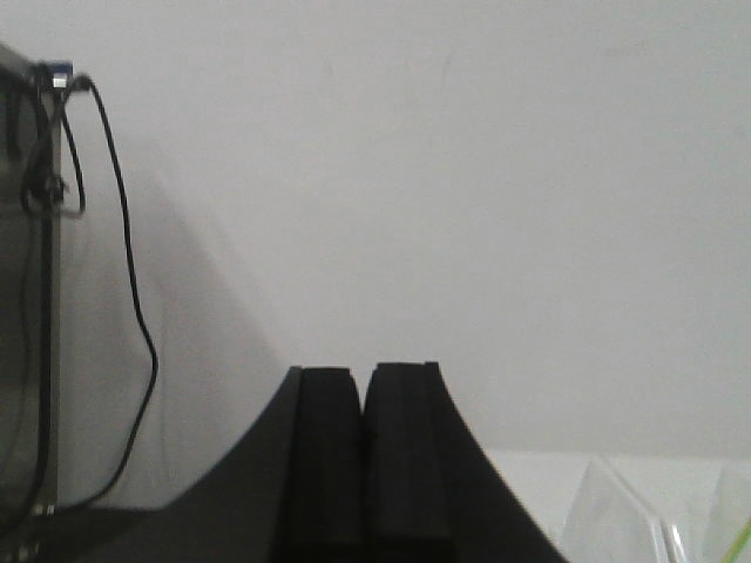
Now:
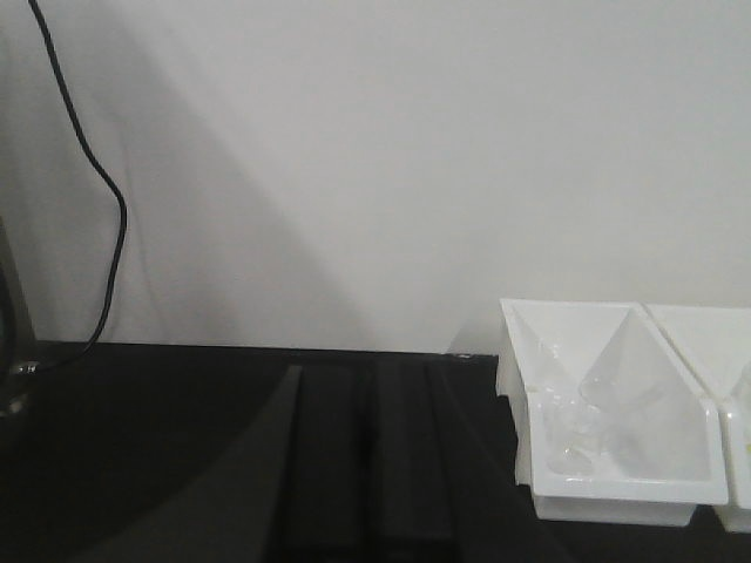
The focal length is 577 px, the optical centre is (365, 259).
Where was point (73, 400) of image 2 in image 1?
[78, 547]
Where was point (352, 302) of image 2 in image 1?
hidden
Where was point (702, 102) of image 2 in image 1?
[620, 287]
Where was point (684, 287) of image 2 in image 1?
[640, 448]
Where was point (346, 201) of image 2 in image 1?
[344, 363]
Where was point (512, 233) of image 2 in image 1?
[485, 394]
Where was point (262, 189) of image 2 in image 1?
[274, 353]
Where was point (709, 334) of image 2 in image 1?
[665, 484]
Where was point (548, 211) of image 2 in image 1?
[513, 374]
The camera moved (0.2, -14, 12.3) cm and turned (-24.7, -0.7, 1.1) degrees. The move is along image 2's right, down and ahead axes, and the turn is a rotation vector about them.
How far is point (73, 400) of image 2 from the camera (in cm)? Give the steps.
Match in image 1: (78, 547)
Lens distortion: small
With the camera's turn undone = (78, 547) rotated by (24.7, 0.7, -1.1) degrees = (119, 281)
Parallax in y = 281 - 400 = -119 px
Pixels from centre = 281 - 259 = 22 px
Depth = (focal length × move down - pixels from centre × move ahead) / parallax = (577 × (-14) - 22 × 12.3) / (-119) = (-8078 - 270.6) / (-119) = -8348.6 / (-119) = 70.2 cm
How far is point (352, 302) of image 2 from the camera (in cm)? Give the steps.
Match in image 1: hidden, so can't triangulate
Estimated depth ≈ 75.1 cm
